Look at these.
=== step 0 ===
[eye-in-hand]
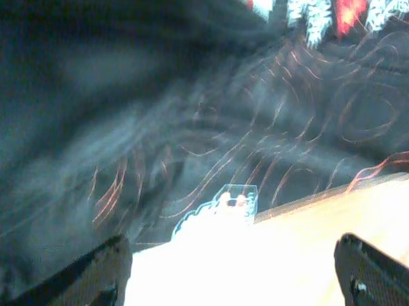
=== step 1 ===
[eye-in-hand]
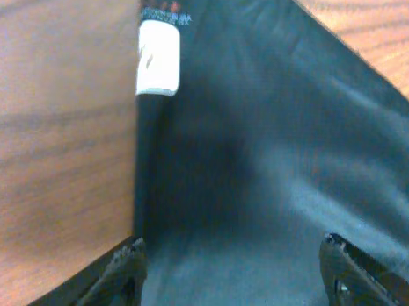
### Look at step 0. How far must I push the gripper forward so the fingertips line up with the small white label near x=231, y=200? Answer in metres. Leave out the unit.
0.086

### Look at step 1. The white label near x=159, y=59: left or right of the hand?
left

